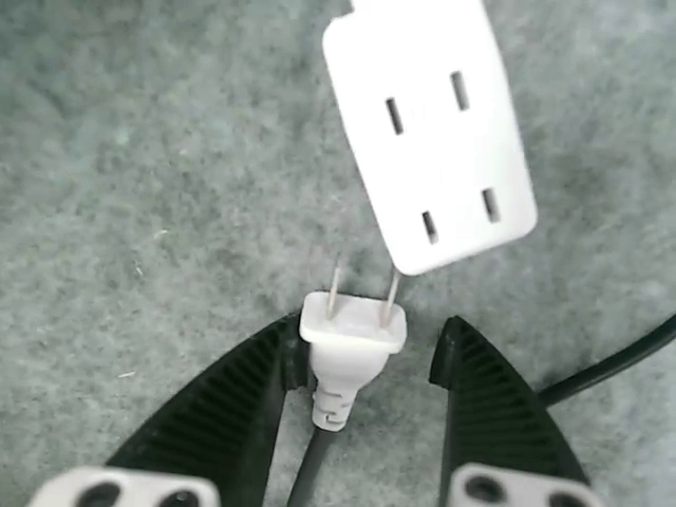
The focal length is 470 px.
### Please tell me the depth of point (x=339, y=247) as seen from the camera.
Close to 11.4 cm.

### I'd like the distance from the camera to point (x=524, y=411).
The camera is 9.1 cm from point (x=524, y=411).

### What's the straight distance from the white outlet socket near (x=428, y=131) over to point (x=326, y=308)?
Just about 4.8 cm.

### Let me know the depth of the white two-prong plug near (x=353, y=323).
About 11.0 cm.

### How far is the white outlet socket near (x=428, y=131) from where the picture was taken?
Close to 8.6 cm.

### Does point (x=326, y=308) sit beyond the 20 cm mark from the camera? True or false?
False.

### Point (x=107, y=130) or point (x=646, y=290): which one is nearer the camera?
Pretty sure it's point (x=107, y=130).

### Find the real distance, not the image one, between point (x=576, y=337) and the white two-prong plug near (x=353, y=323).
Somewhere around 6.3 cm.

